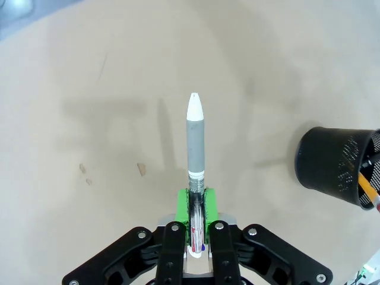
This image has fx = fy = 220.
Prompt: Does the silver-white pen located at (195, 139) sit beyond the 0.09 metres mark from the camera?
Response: yes

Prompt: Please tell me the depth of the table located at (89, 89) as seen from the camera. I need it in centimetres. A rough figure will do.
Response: around 18 centimetres

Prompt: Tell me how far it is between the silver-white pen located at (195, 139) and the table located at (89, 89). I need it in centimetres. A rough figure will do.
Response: around 13 centimetres

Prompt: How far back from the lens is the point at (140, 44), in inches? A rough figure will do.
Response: around 7 inches

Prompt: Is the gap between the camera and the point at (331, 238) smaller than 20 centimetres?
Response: no

